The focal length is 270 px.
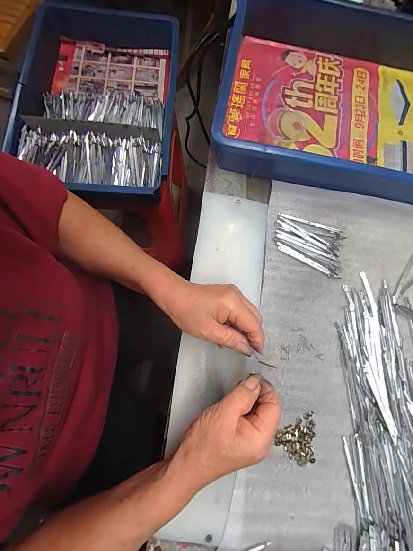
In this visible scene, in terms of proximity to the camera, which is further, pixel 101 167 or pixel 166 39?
pixel 166 39

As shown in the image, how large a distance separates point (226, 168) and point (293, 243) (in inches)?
5.66

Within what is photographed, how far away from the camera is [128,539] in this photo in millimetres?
229

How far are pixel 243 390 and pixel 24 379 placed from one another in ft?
0.627

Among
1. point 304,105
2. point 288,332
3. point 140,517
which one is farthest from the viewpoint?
point 304,105

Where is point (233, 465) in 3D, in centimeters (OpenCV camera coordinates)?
(2.3, 15.6, 22.7)

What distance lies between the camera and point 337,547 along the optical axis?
0.992 ft

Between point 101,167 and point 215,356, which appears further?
point 101,167

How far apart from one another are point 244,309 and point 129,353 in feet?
1.054

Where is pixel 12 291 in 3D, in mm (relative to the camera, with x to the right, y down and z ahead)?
(-168, 14, 236)

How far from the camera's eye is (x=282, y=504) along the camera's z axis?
0.309m

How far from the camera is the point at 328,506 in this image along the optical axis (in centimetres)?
31.3

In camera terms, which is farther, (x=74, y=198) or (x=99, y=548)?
(x=74, y=198)

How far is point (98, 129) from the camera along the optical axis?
47.4 cm

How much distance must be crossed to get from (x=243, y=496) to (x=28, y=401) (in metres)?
0.244

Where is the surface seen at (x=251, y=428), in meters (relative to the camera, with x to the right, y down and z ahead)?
(0.039, 0.131, 0.236)

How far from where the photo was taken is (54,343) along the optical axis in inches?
10.63

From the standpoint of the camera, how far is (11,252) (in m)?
0.227

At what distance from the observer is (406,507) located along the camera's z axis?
0.303 m

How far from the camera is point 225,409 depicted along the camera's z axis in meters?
0.243

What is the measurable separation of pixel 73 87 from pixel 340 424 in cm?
77.2

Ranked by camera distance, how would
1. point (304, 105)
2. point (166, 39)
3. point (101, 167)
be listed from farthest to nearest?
point (166, 39) > point (101, 167) > point (304, 105)

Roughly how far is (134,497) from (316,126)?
20.18 inches
